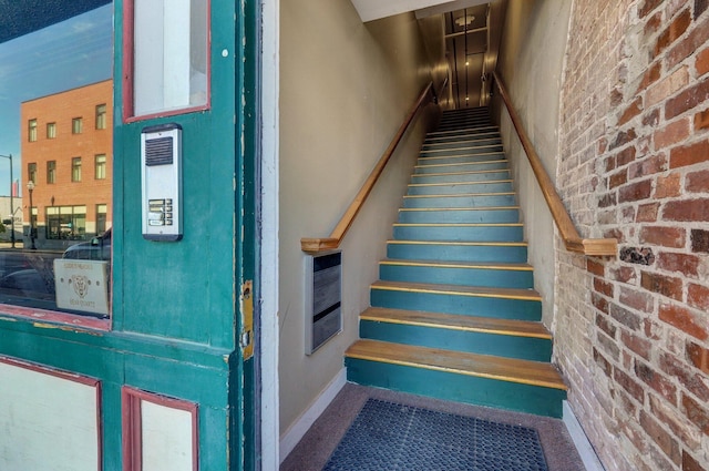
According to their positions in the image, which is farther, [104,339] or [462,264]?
[462,264]

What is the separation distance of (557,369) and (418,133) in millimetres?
3420

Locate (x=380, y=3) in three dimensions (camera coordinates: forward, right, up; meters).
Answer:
(2.19, 0.17, 1.55)

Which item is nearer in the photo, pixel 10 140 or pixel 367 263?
pixel 10 140

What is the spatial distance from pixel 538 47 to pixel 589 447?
8.26 feet

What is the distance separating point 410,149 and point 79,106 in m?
3.40

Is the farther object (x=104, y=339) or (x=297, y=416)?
(x=297, y=416)

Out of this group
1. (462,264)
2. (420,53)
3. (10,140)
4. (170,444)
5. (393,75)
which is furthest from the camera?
(420,53)

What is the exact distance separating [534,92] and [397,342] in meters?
2.15

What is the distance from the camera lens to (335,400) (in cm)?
194

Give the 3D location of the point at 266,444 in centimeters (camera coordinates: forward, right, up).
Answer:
(82, -22, -52)

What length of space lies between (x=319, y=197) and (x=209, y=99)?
1071mm

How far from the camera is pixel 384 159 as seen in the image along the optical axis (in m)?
2.62

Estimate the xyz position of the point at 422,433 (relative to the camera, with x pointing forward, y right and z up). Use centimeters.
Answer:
(165, 34, -100)

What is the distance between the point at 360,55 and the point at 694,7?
6.06 feet

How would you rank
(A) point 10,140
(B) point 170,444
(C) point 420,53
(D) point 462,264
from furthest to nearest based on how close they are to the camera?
(C) point 420,53 → (D) point 462,264 → (A) point 10,140 → (B) point 170,444

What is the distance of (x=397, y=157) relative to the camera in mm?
3381

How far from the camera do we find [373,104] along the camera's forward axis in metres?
2.63

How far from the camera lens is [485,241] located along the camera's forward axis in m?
2.98

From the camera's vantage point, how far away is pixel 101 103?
0.97 meters

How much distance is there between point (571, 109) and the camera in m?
1.70

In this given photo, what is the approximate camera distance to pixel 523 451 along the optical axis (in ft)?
4.98

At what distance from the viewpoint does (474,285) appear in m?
2.59
